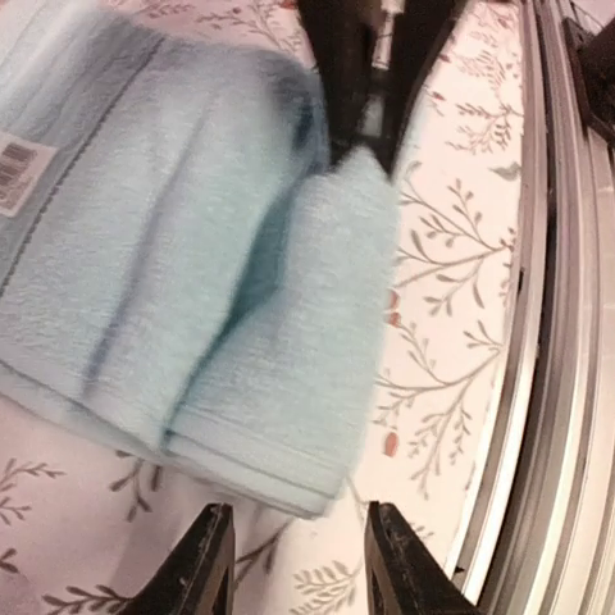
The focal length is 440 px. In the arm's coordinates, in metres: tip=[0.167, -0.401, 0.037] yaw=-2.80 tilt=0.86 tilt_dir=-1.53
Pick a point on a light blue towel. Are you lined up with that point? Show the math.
Light blue towel: at (177, 301)
Going straight down, the gripper lands at: (266, 507)
Error right in the picture ≈ -0.031 m
Error up in the picture ≈ 0.052 m
Picture right, in the arm's axes = (cos(yaw), sin(yaw)) = (cos(-2.80), sin(-2.80)) = (-0.942, -0.335)
Picture up, in the arm's axes = (-sin(yaw), cos(yaw)) = (0.335, -0.942)
Move = error right · picture right + error up · picture up = -0.031 · (-0.942, -0.335) + 0.052 · (0.335, -0.942) = (0.047, -0.039) m
New position = tip + move = (0.167, -0.401) + (0.047, -0.039) = (0.214, -0.440) m
Distance to move = √(0.047² + (-0.039)²) = 0.061 m
Lined up (within 0.02 m)? 0.061 ≥ 0.02, so no
